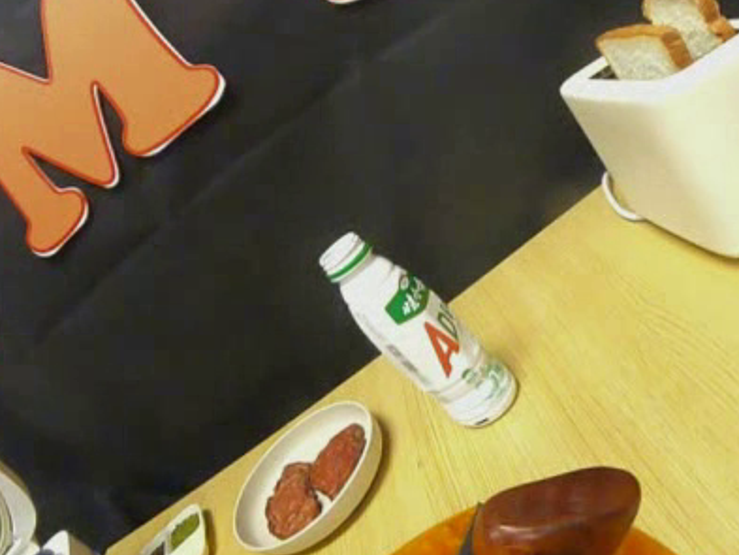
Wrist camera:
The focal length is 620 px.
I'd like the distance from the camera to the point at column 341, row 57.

approximately 71.2 cm

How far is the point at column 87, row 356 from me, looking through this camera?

approximately 83.5 cm

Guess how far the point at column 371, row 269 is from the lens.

approximately 43.6 cm

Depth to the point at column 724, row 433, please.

approximately 27.8 cm

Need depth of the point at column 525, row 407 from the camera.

approximately 44.5 cm

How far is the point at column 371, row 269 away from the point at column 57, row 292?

approximately 59.1 cm

